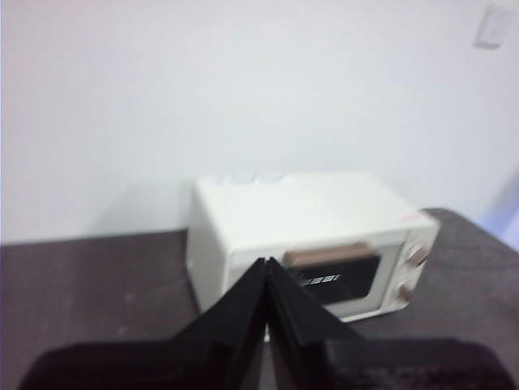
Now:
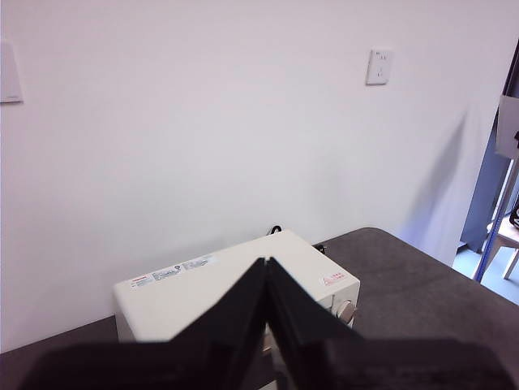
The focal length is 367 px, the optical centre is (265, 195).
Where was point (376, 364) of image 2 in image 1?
on the gripper
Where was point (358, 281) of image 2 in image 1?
[436, 227]
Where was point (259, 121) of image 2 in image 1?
[354, 62]
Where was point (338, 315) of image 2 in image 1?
[410, 255]
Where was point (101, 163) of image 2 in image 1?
[198, 71]
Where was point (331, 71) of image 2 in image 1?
[439, 22]
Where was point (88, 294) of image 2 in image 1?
[163, 200]
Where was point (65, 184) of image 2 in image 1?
[163, 84]
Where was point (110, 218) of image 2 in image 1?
[196, 129]
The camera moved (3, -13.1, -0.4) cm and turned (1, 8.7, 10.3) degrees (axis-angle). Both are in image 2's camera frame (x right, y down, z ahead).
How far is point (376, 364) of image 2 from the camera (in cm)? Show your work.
Match in image 1: it moves with the camera, so can't triangulate
Depth by eye ≈ 5.2 cm
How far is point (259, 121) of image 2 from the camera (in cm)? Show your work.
Match in image 1: (354, 62)
Lens distortion: small
With the camera's turn undone = (354, 62) rotated by (-1, -8.7, -10.3) degrees = (273, 63)
Disparity in y = 63 - 121 = -58 px
Pixels from centre = 63 - 195 = -132 px
Depth = (focal length × move down - pixels from centre × move ahead) / disparity = (367 × (-13.1) - (-132) × (-0.4)) / (-58) = (-4807.7 - 52.8) / (-58) = -4860.5 / (-58) = 83.8 cm
